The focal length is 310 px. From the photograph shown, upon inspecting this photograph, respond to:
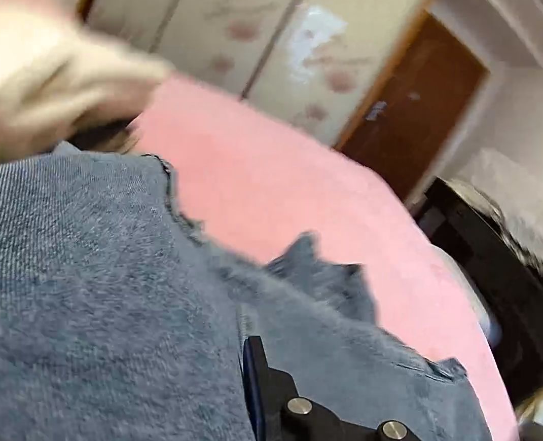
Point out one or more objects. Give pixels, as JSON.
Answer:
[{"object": "jacket", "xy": [42, 304]}]

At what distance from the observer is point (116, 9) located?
1.644m

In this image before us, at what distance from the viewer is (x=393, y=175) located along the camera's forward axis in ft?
9.342

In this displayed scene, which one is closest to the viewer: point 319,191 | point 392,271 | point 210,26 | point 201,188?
point 201,188

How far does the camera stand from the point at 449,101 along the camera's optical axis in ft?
8.112

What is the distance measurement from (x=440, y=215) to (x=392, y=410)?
6.449 feet

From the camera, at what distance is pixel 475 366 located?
446 millimetres

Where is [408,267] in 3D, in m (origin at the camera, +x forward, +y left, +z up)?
(0.636, -0.307, -0.092)

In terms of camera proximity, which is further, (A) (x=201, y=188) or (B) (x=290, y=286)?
(A) (x=201, y=188)

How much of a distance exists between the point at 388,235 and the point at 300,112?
149.9 centimetres

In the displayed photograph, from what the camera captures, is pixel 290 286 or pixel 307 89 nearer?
pixel 290 286

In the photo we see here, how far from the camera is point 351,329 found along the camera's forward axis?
0.313 meters

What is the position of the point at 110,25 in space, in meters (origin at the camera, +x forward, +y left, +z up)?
(1.696, 1.043, 1.466)

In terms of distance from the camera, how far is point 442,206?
70.17 inches

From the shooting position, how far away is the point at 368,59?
1839mm

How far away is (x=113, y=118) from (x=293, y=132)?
1113mm

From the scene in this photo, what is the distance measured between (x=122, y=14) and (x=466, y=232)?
256.1 cm

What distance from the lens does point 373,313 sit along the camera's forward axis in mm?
366
